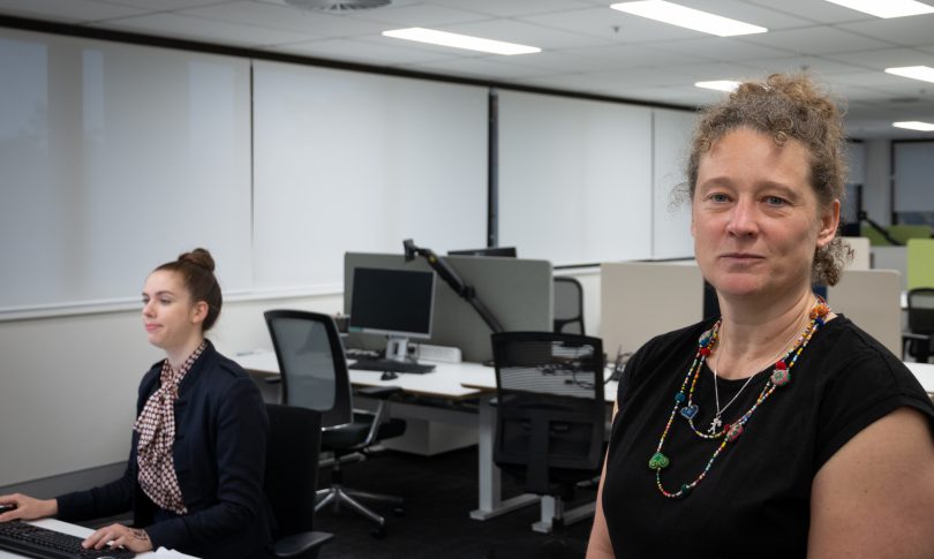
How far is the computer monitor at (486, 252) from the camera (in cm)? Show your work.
Edge pixels: (447, 252), (517, 251)
True size ~ 40.9 cm
Apparent size = sqrt((517 - 447)**2 + (252 - 251)**2) = 70 px
Focal length ~ 1080 px
Distance = focal length * true size / apparent size = 1080 * 40.9 / 70 = 631.0 cm
